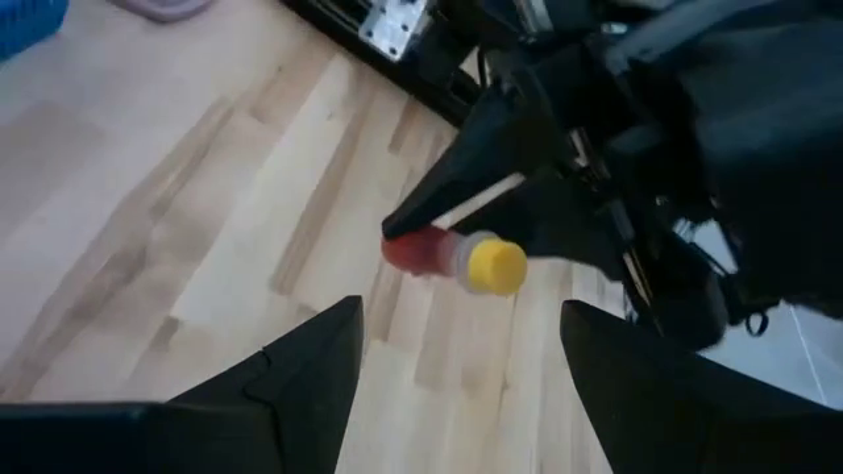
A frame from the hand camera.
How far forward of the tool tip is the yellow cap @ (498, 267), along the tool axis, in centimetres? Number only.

1.5

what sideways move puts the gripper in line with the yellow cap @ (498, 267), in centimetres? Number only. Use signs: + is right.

1.1

